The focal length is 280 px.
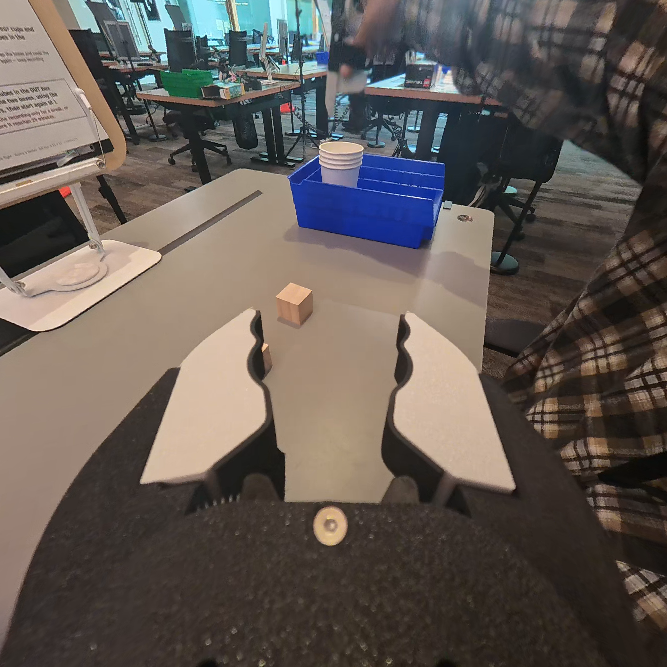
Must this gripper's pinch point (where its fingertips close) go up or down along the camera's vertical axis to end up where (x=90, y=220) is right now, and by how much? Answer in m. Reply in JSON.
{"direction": "up", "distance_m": 0.183}

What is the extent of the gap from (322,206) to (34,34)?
425mm

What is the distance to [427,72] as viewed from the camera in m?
1.447

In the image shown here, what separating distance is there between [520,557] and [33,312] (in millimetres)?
608

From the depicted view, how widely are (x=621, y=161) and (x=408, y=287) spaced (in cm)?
27.9

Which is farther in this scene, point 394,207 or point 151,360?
point 394,207

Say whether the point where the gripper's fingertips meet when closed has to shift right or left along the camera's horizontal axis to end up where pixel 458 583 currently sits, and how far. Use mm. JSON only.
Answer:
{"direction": "right", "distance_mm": 20}

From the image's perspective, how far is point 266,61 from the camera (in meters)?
2.475

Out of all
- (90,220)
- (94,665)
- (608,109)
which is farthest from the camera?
(90,220)

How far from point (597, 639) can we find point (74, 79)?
66.0 cm

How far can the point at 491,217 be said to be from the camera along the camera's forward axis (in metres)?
0.667

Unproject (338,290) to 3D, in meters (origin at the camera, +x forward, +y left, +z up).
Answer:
(0.469, -0.009, 0.073)

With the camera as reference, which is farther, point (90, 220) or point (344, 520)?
point (90, 220)

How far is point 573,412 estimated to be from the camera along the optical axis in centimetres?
33.3

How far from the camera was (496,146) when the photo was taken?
1.747 m

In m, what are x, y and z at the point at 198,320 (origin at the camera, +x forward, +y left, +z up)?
(0.415, 0.200, 0.019)

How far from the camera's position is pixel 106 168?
435 millimetres

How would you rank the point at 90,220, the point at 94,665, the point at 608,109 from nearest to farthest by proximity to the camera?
the point at 94,665, the point at 608,109, the point at 90,220

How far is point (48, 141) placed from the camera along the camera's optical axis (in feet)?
1.212

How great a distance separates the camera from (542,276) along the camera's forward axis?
177.5 centimetres

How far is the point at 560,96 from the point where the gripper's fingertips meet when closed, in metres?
0.394

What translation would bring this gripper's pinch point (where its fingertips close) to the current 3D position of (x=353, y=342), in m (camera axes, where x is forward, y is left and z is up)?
(0.246, -0.028, -0.022)

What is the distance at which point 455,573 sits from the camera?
44 millimetres

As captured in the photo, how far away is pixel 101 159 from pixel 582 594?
0.620 meters

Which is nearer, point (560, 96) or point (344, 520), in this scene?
point (344, 520)

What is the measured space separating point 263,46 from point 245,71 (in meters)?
0.617

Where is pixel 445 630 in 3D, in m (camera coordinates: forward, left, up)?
(0.039, -0.015, -0.041)
